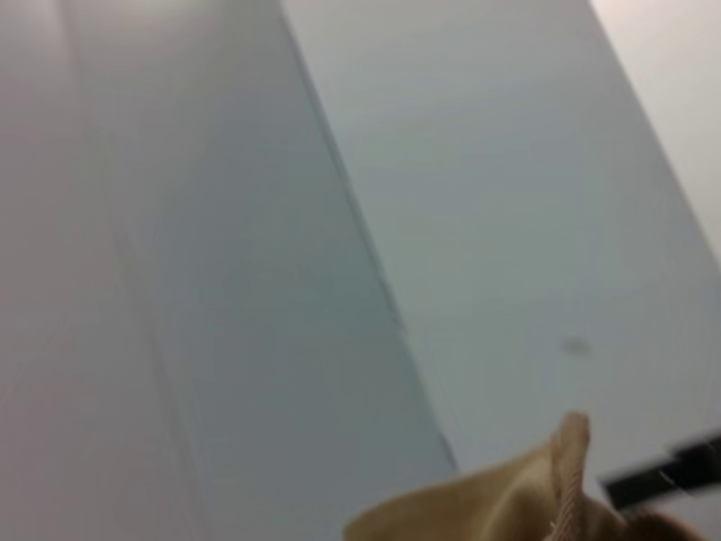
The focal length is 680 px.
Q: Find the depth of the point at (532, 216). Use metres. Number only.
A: 0.765
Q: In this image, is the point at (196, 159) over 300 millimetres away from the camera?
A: yes
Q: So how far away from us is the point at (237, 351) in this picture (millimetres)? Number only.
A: 629
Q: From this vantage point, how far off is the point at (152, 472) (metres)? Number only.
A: 0.506
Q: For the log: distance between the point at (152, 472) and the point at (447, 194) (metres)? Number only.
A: 0.442
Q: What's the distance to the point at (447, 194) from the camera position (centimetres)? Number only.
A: 78.0
